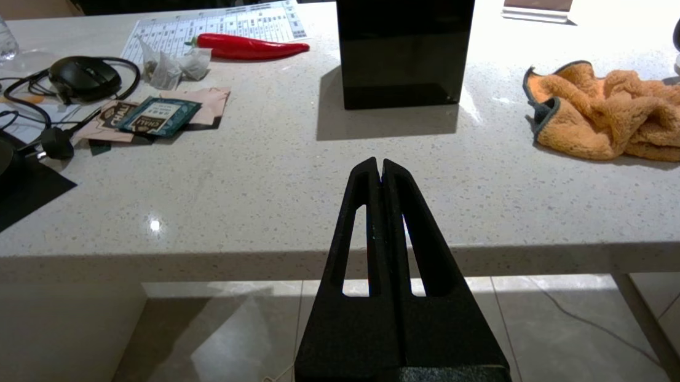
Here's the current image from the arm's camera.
Depth estimate for point <299, 12>, please. In centimetres, please.
=> 69.7 cm
Compared to point <61, 95>, how much farther from the lens is point <184, 371> (centimetres)?
=> 60.0 cm
Point <489, 148> — depth (centimetres)?
=> 37.2 cm
Now find how far point <588, 136> is from point <489, 148>. In centimetres, please.
=> 8.8 cm
Compute the depth of point <588, 136> in camera coordinates. In centimetres, please.
=> 35.6 cm
What distance is point <171, 178> from the camera at (centimetres)?
=> 36.5 cm
Can you tell how far point <678, 74> is from the camera (centimetres)?
=> 44.4 cm
How distant is point <171, 178> from point <61, 95> (centimetres)?
=> 23.2 cm
